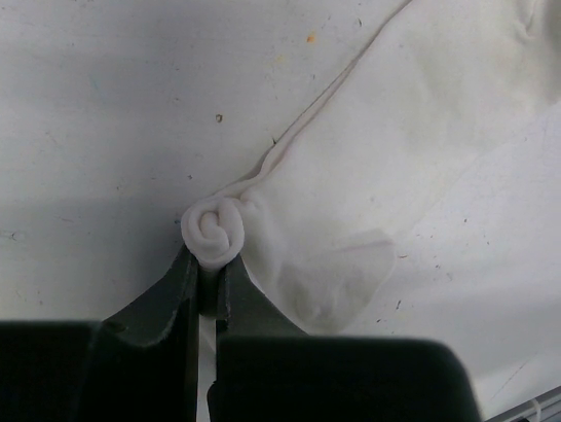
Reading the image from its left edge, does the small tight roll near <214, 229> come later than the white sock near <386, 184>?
No

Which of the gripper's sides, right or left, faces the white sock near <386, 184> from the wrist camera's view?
Right

